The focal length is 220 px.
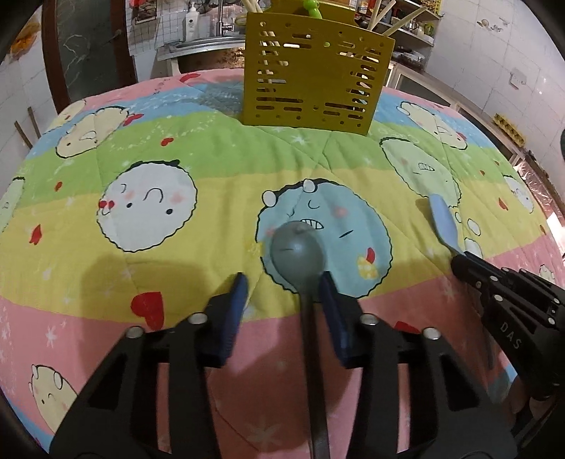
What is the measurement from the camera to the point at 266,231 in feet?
0.47

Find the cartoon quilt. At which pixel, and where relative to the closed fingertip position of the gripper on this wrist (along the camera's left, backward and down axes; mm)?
[198,155], offset (77, -52, -98)

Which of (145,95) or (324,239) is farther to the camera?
(145,95)

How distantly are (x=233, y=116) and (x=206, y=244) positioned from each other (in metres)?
0.17

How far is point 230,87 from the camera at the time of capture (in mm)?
277

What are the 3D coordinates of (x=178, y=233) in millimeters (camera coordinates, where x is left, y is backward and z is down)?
(70, -135, 6)

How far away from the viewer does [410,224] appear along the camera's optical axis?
160mm

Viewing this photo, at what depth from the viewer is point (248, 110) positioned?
0.21m

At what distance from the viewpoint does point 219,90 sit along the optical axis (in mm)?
269

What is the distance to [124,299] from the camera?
10.3 centimetres

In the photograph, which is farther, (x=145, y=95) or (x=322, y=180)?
(x=145, y=95)

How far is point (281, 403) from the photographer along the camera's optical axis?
84 millimetres

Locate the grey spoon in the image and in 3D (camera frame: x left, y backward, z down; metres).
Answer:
[298, 252], at (-0.009, -0.125, 0.016)

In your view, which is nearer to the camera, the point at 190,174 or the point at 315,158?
the point at 190,174

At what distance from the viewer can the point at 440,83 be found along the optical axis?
3.477ft

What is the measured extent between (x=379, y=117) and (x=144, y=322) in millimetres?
360

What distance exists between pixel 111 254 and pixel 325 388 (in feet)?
0.52

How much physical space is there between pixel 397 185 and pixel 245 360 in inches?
7.46

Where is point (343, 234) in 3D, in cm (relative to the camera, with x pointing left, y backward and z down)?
(-4.2, -14.6, 0.7)
